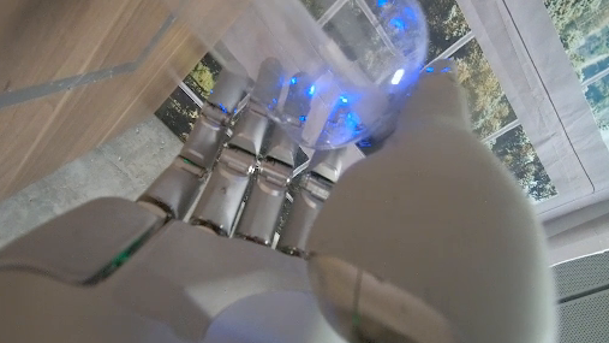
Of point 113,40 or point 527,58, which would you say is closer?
point 113,40

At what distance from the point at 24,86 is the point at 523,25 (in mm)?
679

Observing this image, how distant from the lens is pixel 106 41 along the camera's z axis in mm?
225

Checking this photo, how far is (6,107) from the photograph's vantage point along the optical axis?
0.627 feet

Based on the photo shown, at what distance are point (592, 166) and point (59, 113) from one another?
0.90 metres

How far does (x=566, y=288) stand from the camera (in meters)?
1.17

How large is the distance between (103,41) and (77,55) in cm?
2.4

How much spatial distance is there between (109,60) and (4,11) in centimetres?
13.5

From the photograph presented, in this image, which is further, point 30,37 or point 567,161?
point 567,161

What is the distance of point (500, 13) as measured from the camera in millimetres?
486

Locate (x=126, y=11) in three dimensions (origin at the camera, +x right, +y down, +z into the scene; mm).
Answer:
(-146, -121, 213)

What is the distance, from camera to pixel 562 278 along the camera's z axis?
3.919ft

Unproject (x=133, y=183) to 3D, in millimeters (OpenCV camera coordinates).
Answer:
(-331, 22, 500)

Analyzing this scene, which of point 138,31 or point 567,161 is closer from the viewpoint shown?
point 138,31

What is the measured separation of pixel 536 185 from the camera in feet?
2.04

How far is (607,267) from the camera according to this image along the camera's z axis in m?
1.13

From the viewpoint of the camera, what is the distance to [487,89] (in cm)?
54.4
